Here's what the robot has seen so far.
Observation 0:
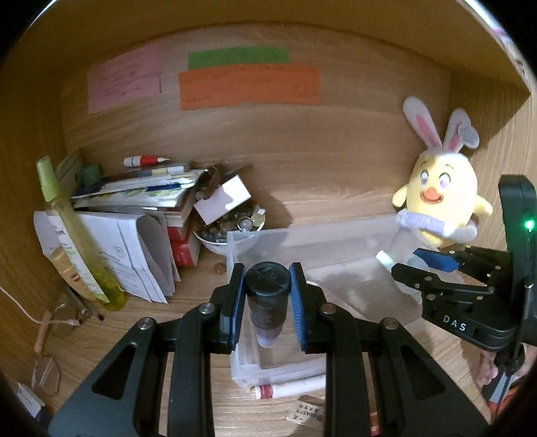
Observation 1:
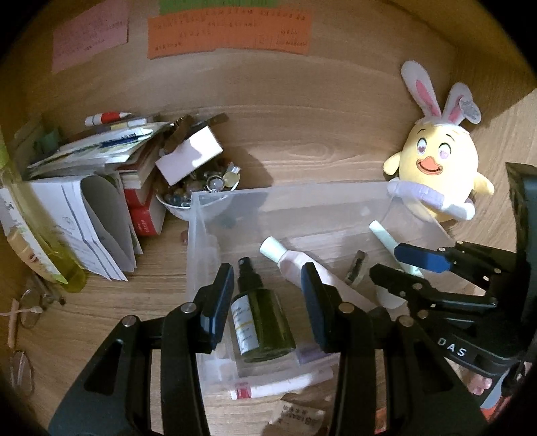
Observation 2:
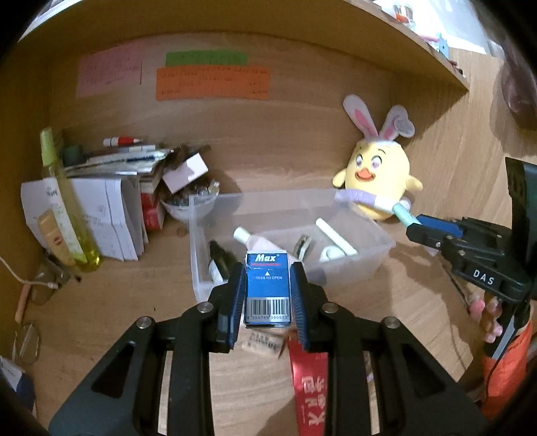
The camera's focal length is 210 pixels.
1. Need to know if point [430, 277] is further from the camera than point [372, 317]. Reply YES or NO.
YES
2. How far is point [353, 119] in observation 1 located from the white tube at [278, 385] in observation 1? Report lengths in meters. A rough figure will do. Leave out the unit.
0.35
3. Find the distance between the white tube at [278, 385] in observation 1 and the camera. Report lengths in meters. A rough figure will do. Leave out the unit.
0.12
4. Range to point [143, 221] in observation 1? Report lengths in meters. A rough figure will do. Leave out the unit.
0.21
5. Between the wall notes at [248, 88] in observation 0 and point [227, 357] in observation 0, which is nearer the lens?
point [227, 357] in observation 0
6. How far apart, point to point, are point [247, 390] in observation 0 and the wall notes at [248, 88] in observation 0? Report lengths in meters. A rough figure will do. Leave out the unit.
0.37
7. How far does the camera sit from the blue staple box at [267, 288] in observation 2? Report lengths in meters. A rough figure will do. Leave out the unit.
0.12
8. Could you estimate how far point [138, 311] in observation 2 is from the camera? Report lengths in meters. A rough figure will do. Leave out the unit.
0.20
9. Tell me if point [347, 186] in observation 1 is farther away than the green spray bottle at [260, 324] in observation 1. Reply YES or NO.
YES
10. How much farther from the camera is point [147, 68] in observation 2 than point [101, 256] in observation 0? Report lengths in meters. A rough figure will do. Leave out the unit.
0.05
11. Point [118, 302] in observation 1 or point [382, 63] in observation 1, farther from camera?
point [382, 63] in observation 1
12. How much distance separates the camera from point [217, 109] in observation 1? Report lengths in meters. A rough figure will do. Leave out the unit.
0.24
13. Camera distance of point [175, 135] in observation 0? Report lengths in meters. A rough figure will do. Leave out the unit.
0.28
